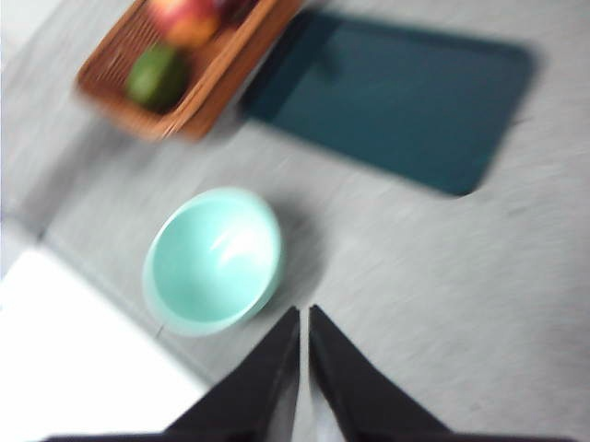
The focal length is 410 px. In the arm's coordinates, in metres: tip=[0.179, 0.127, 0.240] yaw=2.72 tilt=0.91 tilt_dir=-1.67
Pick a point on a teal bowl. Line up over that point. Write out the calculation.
Teal bowl: pixel (214, 260)
Where the gripper would land: (412, 389)
Gap right in the image ≈ -0.171 m
Gap up in the image ≈ 0.117 m
Image right, in the arm's axes = (cos(yaw), sin(yaw)) = (cos(2.72), sin(2.72)) = (-0.912, 0.409)
Image up, in the arm's axes = (-sin(yaw), cos(yaw)) = (-0.409, -0.912)
Move = gap right × image right + gap up × image up = -0.171 × (-0.912, 0.409) + 0.117 × (-0.409, -0.912) = (0.108, -0.177) m
Target = tip + move = (0.179, 0.127) + (0.108, -0.177) = (0.287, -0.050) m
Length of the move = √(0.108² + (-0.177)²) = 0.207 m
Already lined up (within 0.02 m)? 0.207 ≥ 0.02, so no
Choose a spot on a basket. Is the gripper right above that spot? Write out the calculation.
Basket: pixel (226, 59)
Where the gripper would land: (412, 389)
Gap right in the image ≈ -0.134 m
Gap up in the image ≈ 0.296 m
Image right, in the arm's axes = (cos(yaw), sin(yaw)) = (cos(2.72), sin(2.72)) = (-0.912, 0.409)
Image up, in the arm's axes = (-sin(yaw), cos(yaw)) = (-0.409, -0.912)
Move = gap right × image right + gap up × image up = -0.134 × (-0.912, 0.409) + 0.296 × (-0.409, -0.912) = (0.001, -0.325) m
Target = tip + move = (0.179, 0.127) + (0.001, -0.325) = (0.180, -0.198) m
Length of the move = √(0.001² + (-0.325)²) = 0.325 m
Lined up (within 0.02 m)? 0.325 ≥ 0.02, so no
